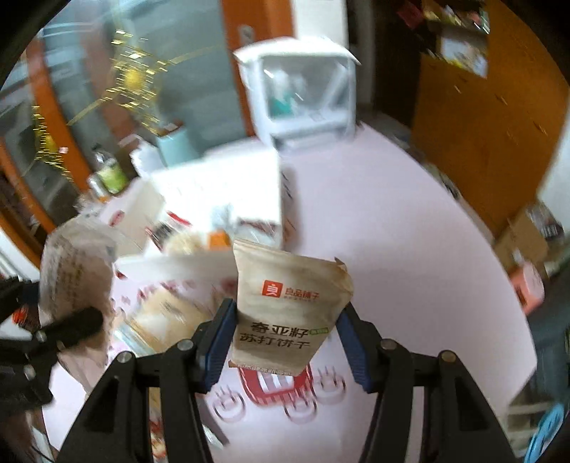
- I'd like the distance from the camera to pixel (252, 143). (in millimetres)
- 597 mm
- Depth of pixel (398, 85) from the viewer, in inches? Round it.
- 76 in
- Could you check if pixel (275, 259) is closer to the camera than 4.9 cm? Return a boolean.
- false
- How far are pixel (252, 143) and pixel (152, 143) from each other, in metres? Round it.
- 0.33 m
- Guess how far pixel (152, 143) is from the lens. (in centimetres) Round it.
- 55 cm
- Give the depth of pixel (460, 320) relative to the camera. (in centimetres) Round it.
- 24 cm
